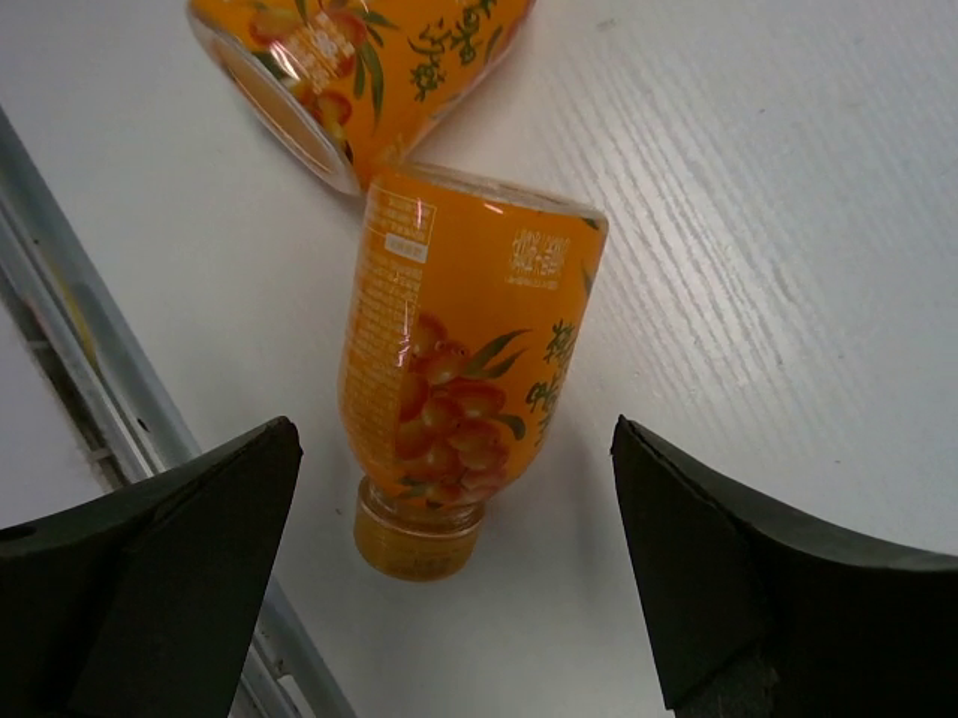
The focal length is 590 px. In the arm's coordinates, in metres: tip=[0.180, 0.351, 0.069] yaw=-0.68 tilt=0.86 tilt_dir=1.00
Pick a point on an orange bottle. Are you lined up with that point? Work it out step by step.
Orange bottle: at (476, 268)
Spot straight below the gripper: (454, 433)
Error right in the image: about 0.008 m
Error up in the image: about 0.040 m
Image right, in the arm's axes = (cos(yaw), sin(yaw)) = (cos(-0.68), sin(-0.68)) = (0.778, -0.629)
Image up, in the arm's axes = (-sin(yaw), cos(yaw)) = (0.629, 0.778)
Move = error right * image right + error up * image up = 0.008 * (0.778, -0.629) + 0.040 * (0.629, 0.778) = (0.031, 0.026) m
New position = tip + move = (0.180, 0.351) + (0.031, 0.026) = (0.211, 0.377) m
Length of the move = sqrt(0.031^2 + 0.026^2) = 0.040 m
Lined up (within 0.02 m)? 0.040 >= 0.02, so no
